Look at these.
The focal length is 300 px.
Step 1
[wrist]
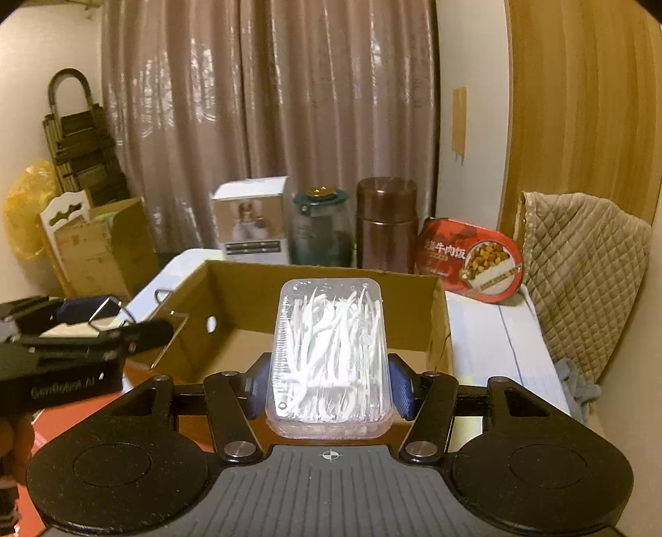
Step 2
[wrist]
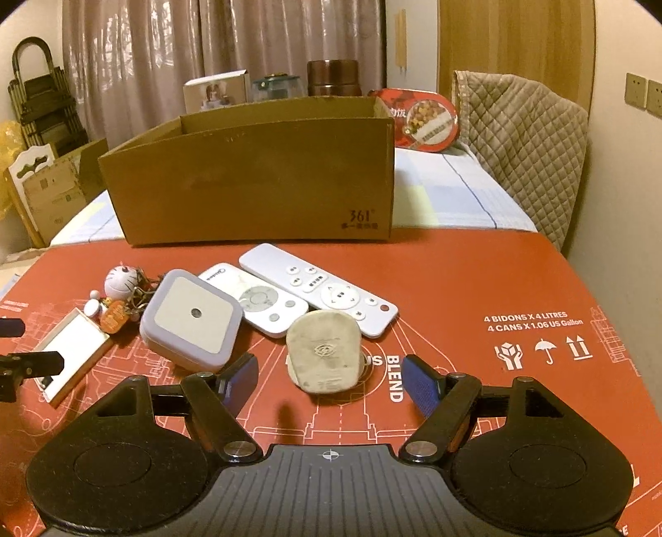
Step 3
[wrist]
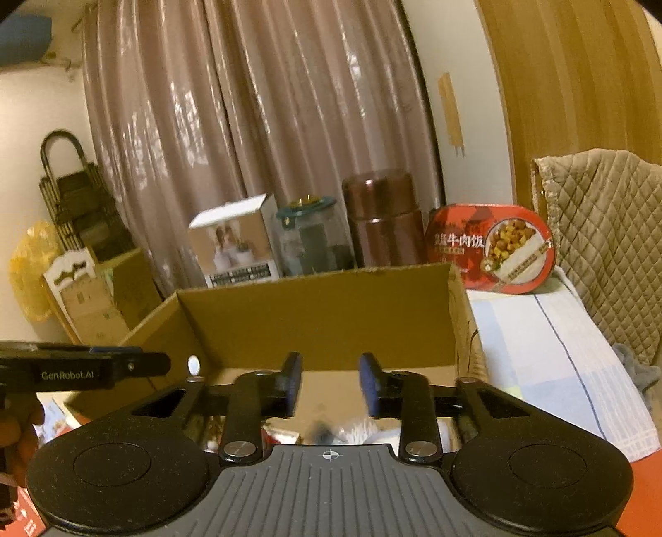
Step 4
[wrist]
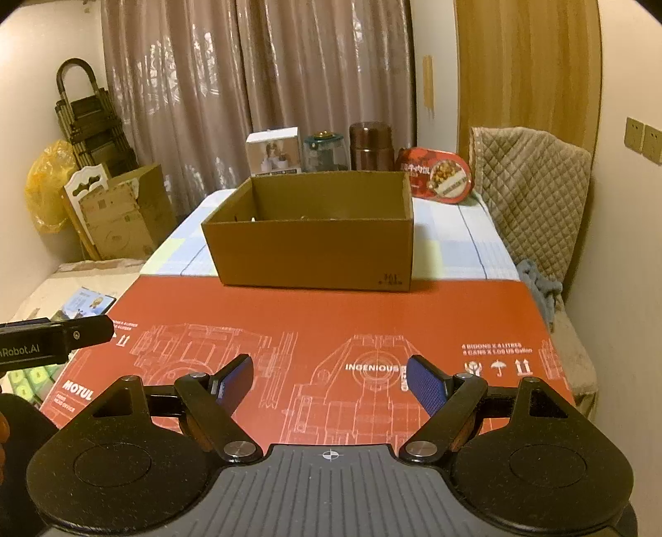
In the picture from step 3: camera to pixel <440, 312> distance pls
1.0 ft.
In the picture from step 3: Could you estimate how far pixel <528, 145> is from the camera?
1.4 ft.
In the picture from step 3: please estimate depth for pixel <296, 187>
4.5 ft.
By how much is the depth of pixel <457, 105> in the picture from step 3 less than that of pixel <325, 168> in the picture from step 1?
2.4 ft.
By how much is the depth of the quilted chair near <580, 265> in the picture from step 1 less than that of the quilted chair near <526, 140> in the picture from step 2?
0.3 ft.
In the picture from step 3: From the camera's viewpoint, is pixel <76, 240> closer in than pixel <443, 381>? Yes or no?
No.
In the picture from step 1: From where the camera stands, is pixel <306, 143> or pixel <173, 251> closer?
Pixel <306, 143>.
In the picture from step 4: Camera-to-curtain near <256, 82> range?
4.3 ft.
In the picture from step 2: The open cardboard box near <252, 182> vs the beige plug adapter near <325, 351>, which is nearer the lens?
The beige plug adapter.
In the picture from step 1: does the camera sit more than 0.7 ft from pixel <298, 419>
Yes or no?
No.
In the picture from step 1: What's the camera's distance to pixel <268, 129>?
4.2 ft.
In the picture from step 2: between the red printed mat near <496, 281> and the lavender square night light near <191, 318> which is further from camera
The red printed mat.
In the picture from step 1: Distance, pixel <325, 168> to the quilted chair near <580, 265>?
3.8 ft.
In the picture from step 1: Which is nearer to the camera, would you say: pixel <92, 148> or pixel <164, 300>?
Pixel <164, 300>.
